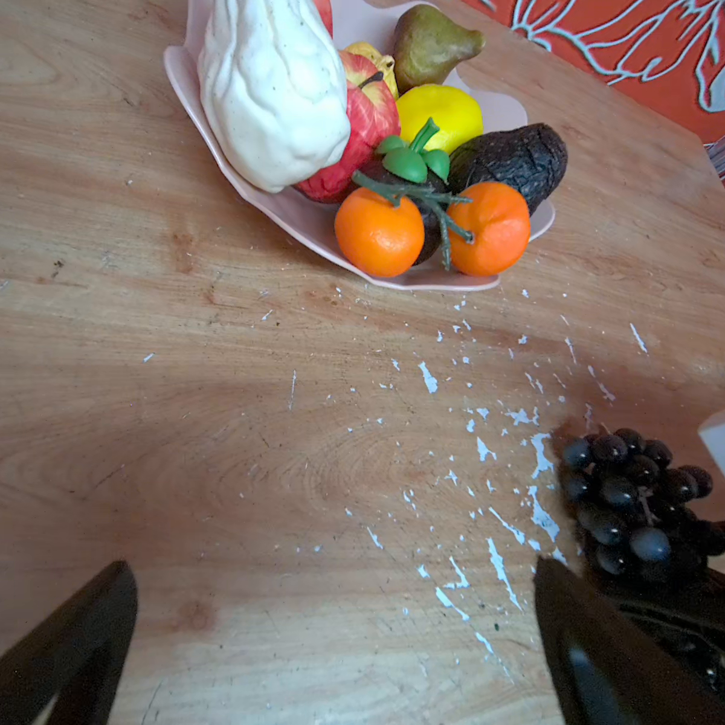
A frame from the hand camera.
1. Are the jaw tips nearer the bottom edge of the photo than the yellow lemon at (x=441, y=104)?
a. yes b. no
a
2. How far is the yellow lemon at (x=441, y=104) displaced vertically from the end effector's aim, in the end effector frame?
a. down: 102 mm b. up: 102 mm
b
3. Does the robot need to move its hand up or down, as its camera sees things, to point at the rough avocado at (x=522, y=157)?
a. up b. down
a
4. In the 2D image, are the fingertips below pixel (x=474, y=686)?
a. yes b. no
b
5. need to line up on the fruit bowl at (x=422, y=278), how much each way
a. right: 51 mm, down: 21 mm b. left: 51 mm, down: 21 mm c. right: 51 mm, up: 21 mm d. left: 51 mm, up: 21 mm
c
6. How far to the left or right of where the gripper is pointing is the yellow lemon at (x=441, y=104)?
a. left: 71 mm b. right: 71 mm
b
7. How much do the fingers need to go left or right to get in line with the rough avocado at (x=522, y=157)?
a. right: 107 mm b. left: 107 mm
a
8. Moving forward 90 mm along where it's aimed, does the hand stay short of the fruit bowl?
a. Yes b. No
a
